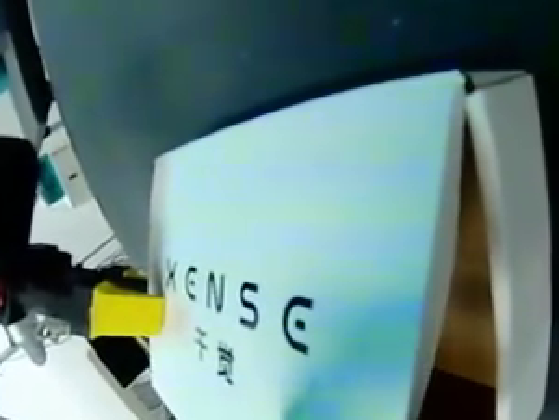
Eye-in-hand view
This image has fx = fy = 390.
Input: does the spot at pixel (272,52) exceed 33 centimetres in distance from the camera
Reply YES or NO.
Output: NO.
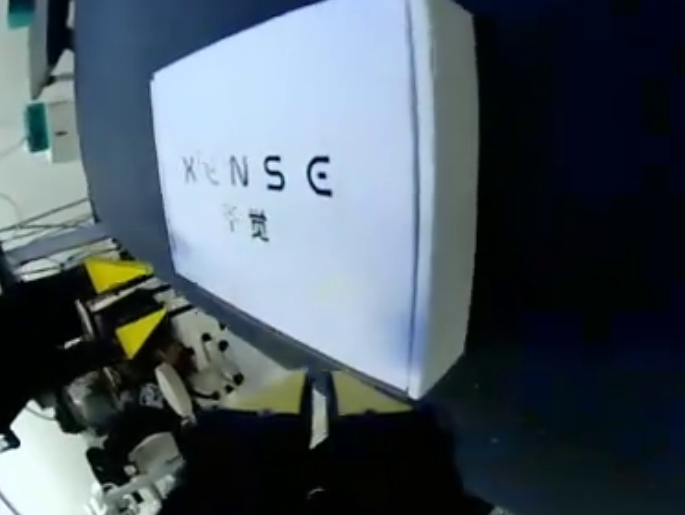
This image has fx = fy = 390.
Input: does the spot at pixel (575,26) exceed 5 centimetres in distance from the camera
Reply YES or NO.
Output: YES.
